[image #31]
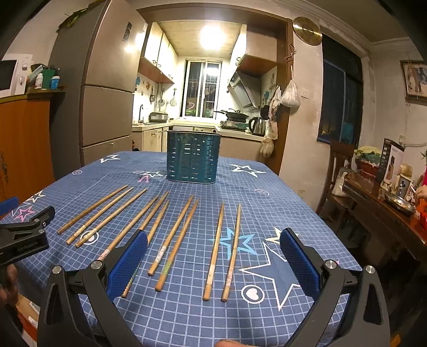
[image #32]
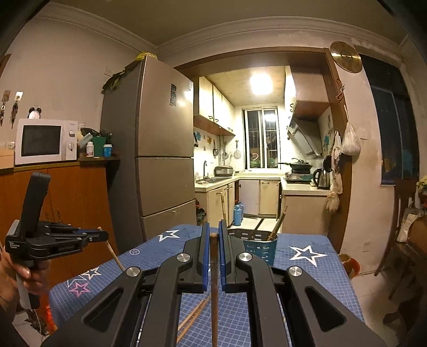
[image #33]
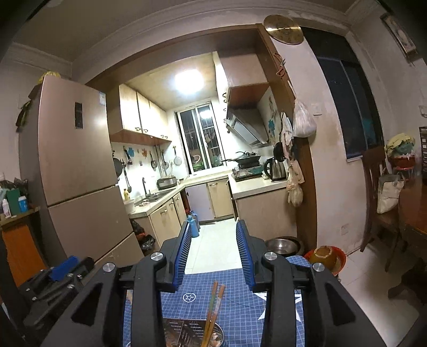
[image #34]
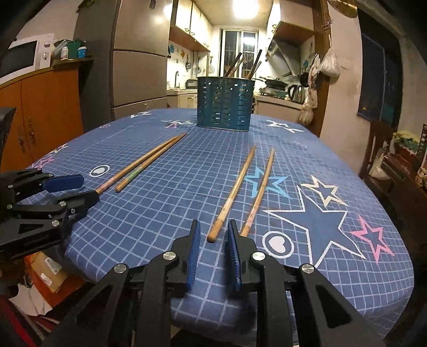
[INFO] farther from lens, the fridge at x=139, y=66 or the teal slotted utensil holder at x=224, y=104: The fridge.
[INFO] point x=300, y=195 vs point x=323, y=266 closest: Point x=323, y=266.
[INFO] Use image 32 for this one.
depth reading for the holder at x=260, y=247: 0.4 metres.
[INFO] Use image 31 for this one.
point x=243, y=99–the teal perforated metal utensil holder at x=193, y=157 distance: 2.3 metres.
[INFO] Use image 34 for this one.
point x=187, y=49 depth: 2.3 metres.
